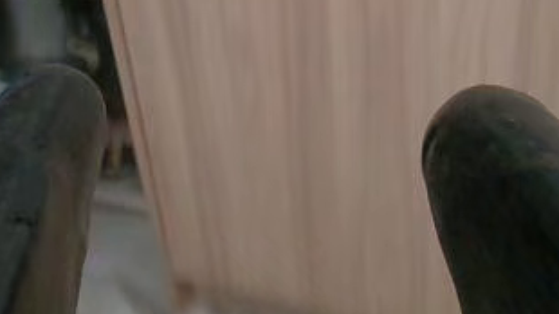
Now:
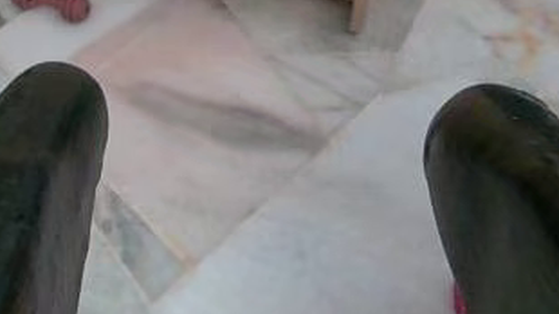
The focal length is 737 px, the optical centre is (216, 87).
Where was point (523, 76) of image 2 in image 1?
out of view
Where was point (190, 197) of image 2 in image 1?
out of view
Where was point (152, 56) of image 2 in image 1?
out of view
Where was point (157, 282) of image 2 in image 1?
out of view
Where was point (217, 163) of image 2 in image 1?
out of view
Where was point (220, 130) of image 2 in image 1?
out of view
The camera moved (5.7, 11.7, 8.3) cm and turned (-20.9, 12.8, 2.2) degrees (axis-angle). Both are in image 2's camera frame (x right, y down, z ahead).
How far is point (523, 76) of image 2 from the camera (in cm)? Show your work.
Match in image 1: out of view, so can't triangulate
Depth by eye ≈ 90.1 cm
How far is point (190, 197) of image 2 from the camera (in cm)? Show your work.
Match in image 1: out of view, so can't triangulate
Depth by eye ≈ 79.7 cm
